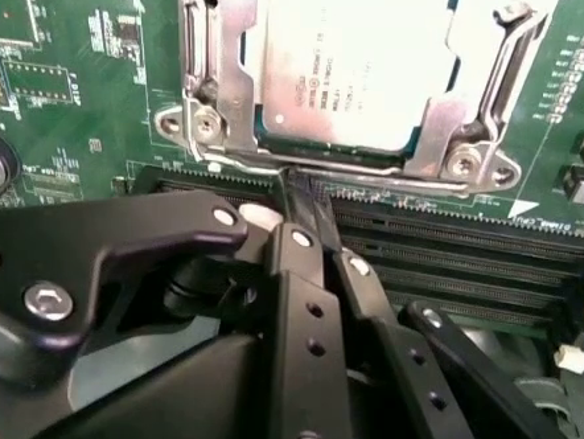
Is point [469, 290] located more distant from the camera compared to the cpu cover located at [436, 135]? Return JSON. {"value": true}
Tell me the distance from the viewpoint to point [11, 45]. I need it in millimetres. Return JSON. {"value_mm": 143}
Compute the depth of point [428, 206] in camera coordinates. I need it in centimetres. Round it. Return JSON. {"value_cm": 16}
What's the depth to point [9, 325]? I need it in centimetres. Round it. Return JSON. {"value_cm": 6}
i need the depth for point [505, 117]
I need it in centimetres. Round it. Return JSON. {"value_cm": 13}
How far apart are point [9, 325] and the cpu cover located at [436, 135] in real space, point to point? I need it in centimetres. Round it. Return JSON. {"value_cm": 11}
